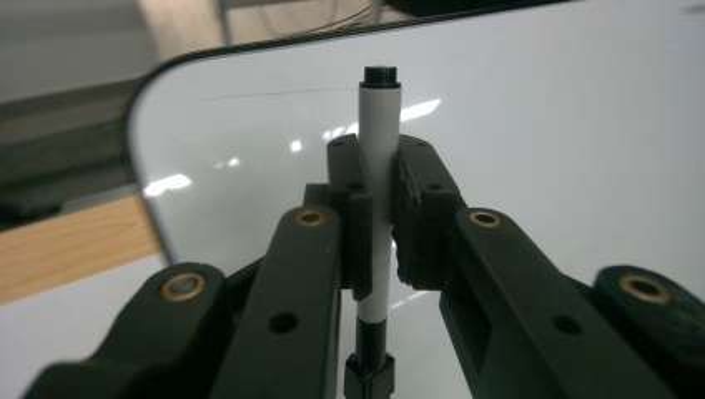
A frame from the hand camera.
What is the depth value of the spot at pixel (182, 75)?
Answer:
0.128 metres
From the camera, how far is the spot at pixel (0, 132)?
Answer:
1.207 metres
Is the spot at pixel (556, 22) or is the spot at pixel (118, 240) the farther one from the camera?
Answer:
the spot at pixel (118, 240)
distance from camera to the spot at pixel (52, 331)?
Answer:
0.276 metres
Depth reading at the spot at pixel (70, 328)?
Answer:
0.279 metres
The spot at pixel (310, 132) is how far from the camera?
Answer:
0.150 metres
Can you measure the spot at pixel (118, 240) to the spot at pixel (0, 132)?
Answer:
1.310 metres
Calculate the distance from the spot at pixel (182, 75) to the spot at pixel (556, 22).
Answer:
0.197 metres
